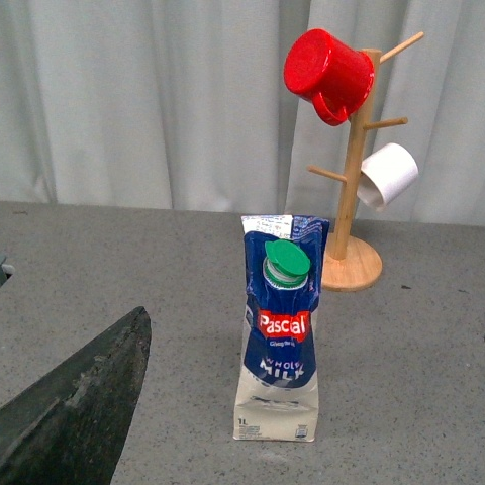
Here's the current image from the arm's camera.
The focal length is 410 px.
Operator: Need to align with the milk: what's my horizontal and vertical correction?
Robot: 0.8 cm left / 11.6 cm down
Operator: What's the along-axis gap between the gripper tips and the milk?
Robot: 12.5 cm
